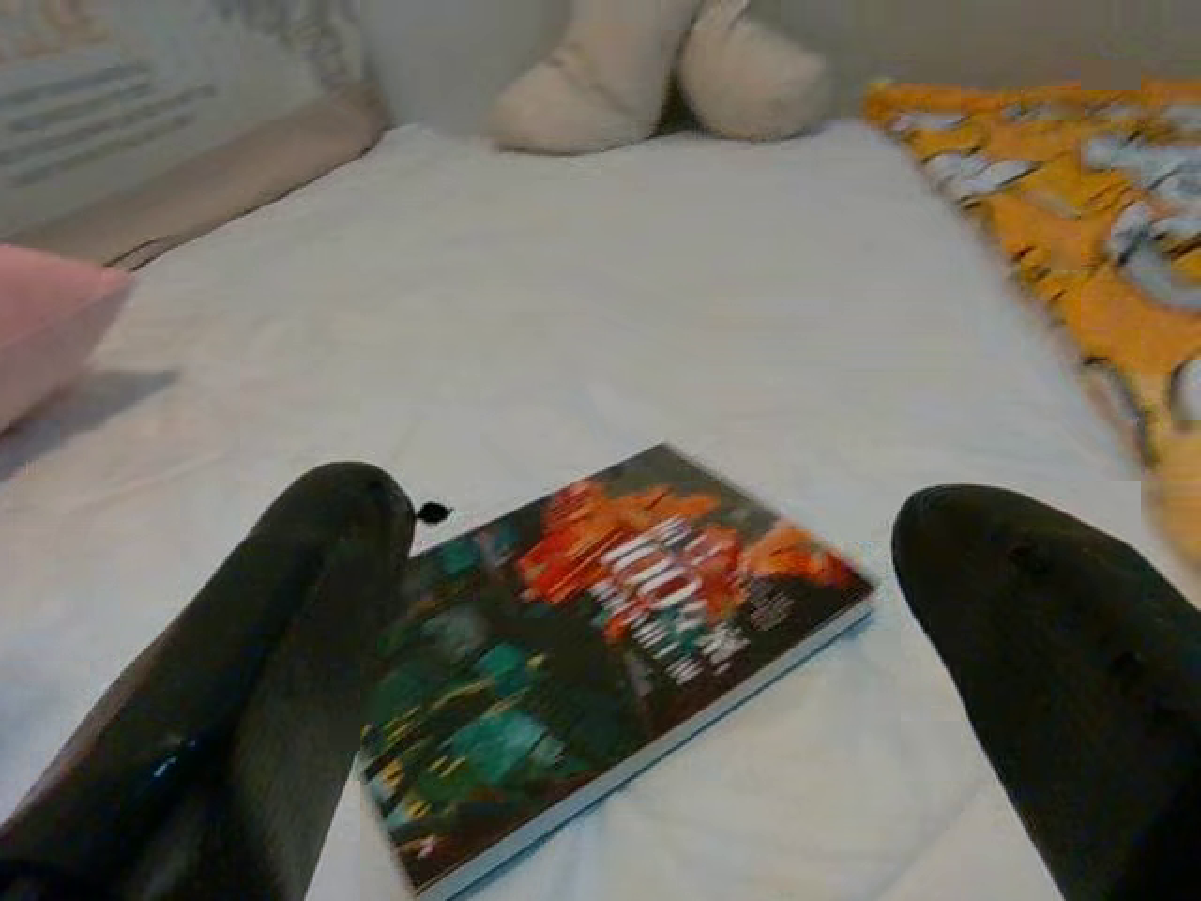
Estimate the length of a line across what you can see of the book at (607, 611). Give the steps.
Actual size ≈ 20.2 cm
Edge pixels: (363, 774), (764, 507)
Size in pixels = sqrt((764 - 363)^2 + (774 - 507)^2) = 482 px
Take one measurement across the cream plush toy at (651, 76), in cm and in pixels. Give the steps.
Actual size ≈ 40.0 cm
Edge pixels: (524, 76), (826, 76)
Size in pixels = 826 - 524 = 302 px
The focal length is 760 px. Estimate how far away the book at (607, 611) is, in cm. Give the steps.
Distance from the camera = focal length * actual size / size in pixels = 760 * 20.2 / 482 = 31.9 cm
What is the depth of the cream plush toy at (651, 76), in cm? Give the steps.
Distance from the camera = focal length * actual size / size in pixels = 760 * 40.0 / 302 = 100.7 cm
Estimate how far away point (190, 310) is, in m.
0.620
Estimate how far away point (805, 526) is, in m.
0.357
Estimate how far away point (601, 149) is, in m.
1.016
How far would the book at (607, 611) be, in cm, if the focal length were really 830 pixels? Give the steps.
Distance from the camera = focal length * actual size / size in pixels = 830 * 20.2 / 482 = 34.8 cm
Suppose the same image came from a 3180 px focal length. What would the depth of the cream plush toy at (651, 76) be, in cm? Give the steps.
Distance from the camera = focal length * actual size / size in pixels = 3180 * 40.0 / 302 = 421.2 cm
